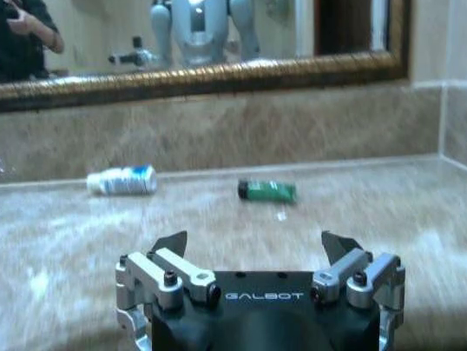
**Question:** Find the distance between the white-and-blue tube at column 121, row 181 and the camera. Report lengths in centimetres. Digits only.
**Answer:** 55.3

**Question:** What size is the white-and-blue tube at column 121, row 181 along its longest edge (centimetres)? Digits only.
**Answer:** 14.7

